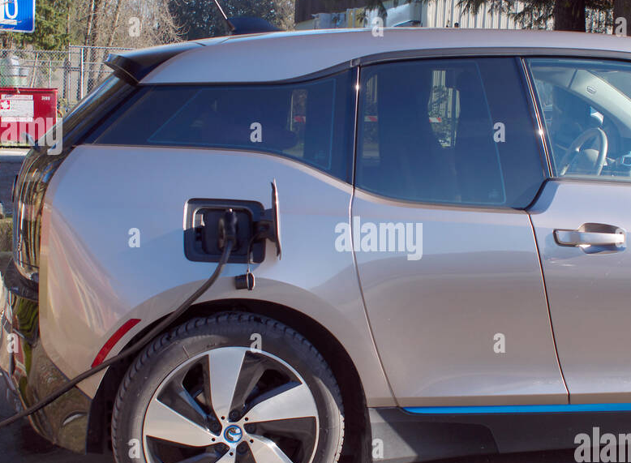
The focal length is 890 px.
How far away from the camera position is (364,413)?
128 inches

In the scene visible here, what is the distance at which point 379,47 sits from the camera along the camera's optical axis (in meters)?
3.43

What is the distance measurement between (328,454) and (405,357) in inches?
17.8

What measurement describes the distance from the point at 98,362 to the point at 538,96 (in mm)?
1911

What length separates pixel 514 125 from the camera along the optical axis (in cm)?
339

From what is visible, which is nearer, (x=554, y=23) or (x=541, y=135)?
(x=541, y=135)

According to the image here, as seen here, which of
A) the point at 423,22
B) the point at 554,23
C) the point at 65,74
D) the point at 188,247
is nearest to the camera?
the point at 188,247

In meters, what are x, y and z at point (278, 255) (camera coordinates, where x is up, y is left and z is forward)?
(-0.08, 0.13, 3.14)

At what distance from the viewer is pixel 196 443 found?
3142 millimetres

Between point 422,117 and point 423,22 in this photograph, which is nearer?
point 422,117

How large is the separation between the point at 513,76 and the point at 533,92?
96 mm

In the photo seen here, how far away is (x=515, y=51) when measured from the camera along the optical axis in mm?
3480

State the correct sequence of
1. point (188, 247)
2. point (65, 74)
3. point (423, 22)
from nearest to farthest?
1. point (188, 247)
2. point (423, 22)
3. point (65, 74)

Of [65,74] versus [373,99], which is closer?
[373,99]

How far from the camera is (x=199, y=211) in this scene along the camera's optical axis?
3175 mm

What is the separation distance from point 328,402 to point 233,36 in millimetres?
1569

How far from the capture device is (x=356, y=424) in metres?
3.39

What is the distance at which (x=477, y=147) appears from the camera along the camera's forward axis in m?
3.37

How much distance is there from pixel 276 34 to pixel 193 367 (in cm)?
136

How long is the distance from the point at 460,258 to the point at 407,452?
2.47 feet

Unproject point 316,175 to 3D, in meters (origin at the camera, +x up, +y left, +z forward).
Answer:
(0.20, -0.01, 3.24)

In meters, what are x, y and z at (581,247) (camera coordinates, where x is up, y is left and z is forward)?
(-0.06, -0.98, 3.24)

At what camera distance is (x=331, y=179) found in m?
3.25
